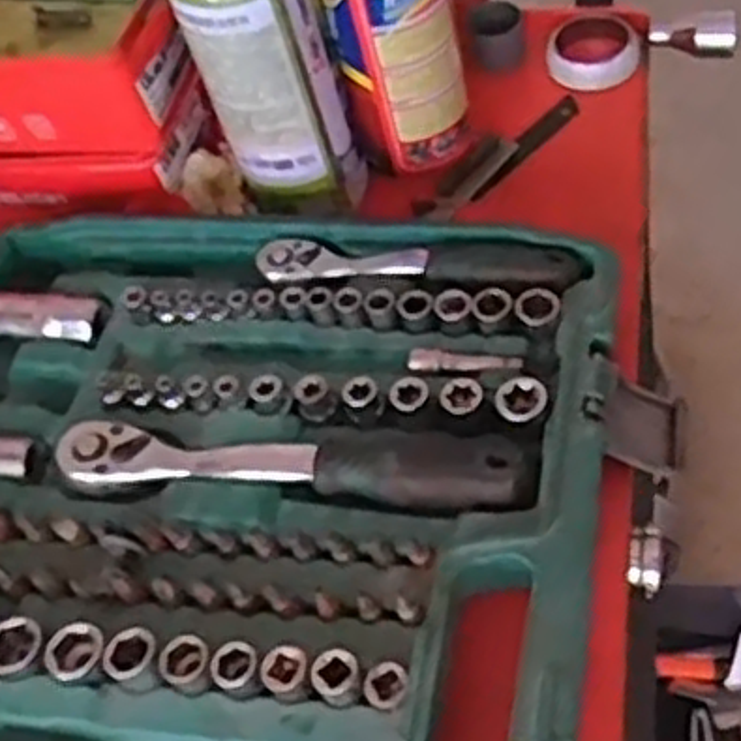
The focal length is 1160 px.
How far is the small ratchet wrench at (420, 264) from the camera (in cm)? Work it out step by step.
Edge pixels: (254, 260), (583, 268)
True size across the line of sight ≈ 15.4 cm
Size in pixels = √((583 − 254)² + (268 − 260)²) = 329 px
Depth = focal length × true size ÷ size in pixels = 1160 × 15.4 ÷ 329 = 54.3 cm
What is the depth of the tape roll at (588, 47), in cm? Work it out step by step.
Edge pixels: (545, 51), (642, 51)
True size across the line of sight ≈ 5.7 cm
Size in pixels = 642 − 545 = 97 px
Depth = focal length × true size ÷ size in pixels = 1160 × 5.7 ÷ 97 = 68.2 cm
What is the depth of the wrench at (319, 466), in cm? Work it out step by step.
Edge pixels: (52, 460), (532, 478)
True size across the line of sight ≈ 20.1 cm
Size in pixels = √((532 − 52)² + (478 − 460)²) = 480 px
Depth = focal length × true size ÷ size in pixels = 1160 × 20.1 ÷ 480 = 48.6 cm
